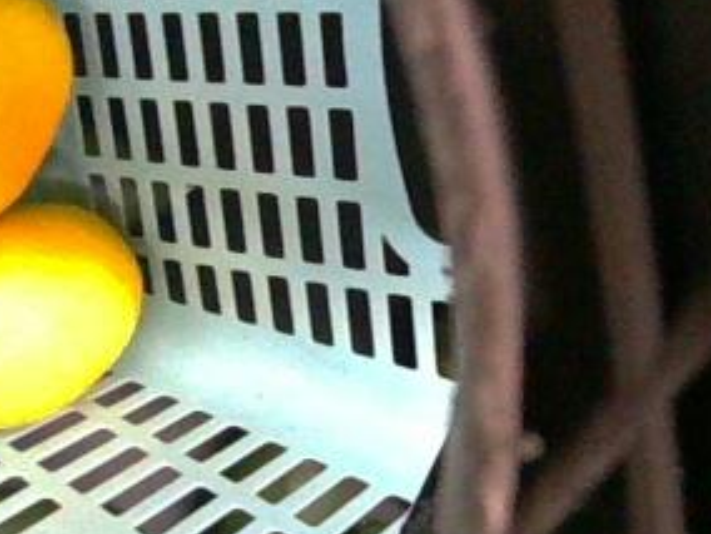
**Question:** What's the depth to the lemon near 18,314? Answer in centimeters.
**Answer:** approx. 28.6 centimeters

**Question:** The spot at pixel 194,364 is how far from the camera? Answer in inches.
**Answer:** approx. 13.0 inches

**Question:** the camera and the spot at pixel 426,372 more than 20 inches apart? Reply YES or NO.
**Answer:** NO

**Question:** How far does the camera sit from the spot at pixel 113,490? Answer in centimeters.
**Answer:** approx. 28.4 centimeters

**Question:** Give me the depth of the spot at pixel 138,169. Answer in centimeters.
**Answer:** approx. 32.3 centimeters

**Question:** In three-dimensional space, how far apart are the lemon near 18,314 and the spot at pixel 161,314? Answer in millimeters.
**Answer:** approx. 60 millimeters

